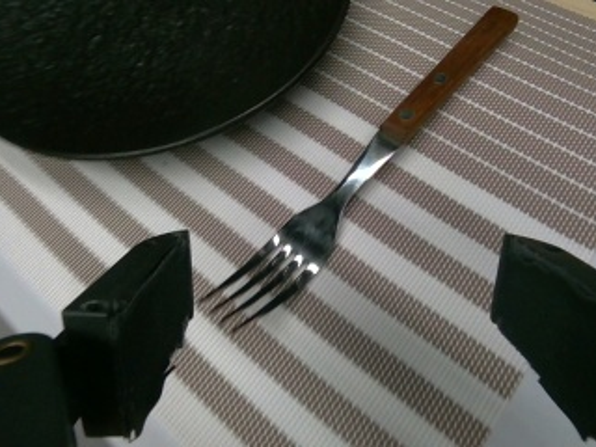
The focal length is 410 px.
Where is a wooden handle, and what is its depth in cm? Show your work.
Position in the image: (494, 27)
Opposite edges: (437, 64), (459, 84)
Span in pixels = sqrt((459 - 437)^2 + (84 - 64)^2) = 30 px
Actual span ≈ 1.5 cm
Distance from the camera = focal length * actual span / span in pixels = 410 * 1.5 / 30 = 20.5 cm
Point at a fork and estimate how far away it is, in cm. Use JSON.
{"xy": [278, 272], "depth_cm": 16.5}
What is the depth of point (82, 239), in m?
0.18
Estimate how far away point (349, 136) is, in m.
0.19
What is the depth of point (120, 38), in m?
0.22
